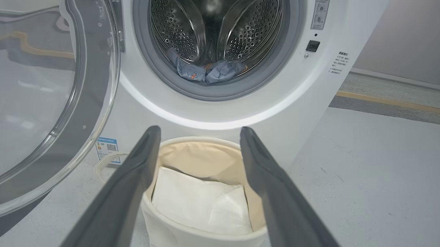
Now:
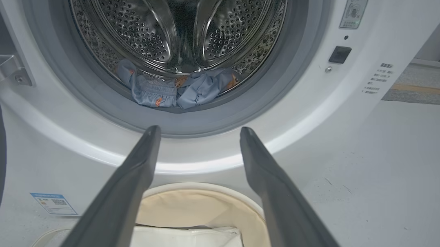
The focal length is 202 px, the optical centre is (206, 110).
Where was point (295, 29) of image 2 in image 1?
[284, 28]
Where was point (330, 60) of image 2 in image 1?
[306, 49]
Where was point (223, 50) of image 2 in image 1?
[240, 55]
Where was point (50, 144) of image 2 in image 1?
[123, 93]
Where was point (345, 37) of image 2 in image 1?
[315, 35]
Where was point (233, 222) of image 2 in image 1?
[238, 179]
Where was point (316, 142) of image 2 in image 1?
[301, 111]
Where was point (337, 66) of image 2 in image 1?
[311, 54]
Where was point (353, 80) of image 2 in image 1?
[322, 63]
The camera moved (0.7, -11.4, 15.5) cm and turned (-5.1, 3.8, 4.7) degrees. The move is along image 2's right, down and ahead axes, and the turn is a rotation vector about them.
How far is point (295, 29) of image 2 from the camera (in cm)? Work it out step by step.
Same point in image 1: (284, 28)
Lens distortion: small
Without the rotation = (284, 28) rotated by (5.1, -3.8, -4.7) degrees = (264, 3)
Parallax in x = 264 - 295 = -31 px
Pixels from centre = 264 - 206 = 58 px
Depth = (focal length · move right - pixels from centre · move ahead) / parallax = (202 · 0.7 - 58 · 15.5) / (-31) = (141.4 - 899) / (-31) = -757.6 / (-31) = 24.4 cm
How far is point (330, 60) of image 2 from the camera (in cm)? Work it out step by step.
Same point in image 1: (306, 49)
Lens distortion: small
Without the rotation = (306, 49) rotated by (5.1, -3.8, -4.7) degrees = (287, 23)
Parallax in x = 287 - 330 = -43 px
Pixels from centre = 287 - 206 = 81 px
Depth = (focal length · move right - pixels from centre · move ahead) / parallax = (202 · 0.7 - 81 · 15.5) / (-43) = (141.4 - 1255.5) / (-43) = -1114.1 / (-43) = 25.9 cm
